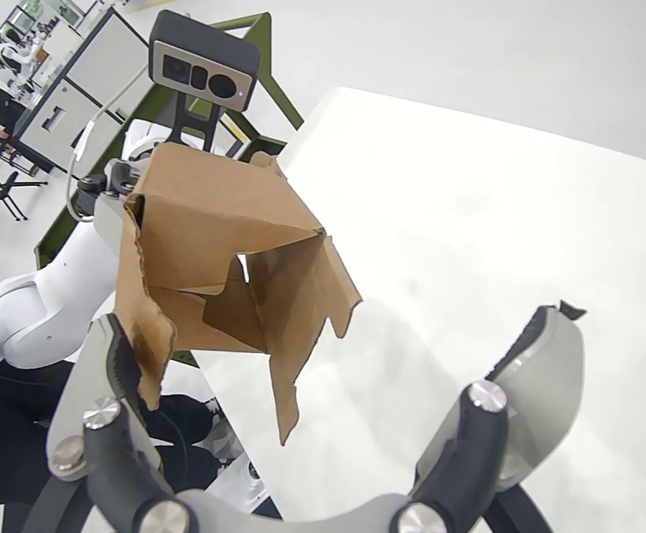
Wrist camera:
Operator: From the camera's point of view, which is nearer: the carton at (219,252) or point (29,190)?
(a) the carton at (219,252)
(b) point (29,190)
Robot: (a) the carton at (219,252)
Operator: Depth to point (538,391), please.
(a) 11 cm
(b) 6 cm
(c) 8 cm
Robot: (c) 8 cm
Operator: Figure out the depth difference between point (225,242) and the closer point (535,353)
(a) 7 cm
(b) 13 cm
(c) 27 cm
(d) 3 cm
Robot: (a) 7 cm
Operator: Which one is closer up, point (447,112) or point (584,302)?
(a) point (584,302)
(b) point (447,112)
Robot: (a) point (584,302)
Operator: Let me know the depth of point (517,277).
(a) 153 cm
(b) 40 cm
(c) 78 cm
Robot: (b) 40 cm
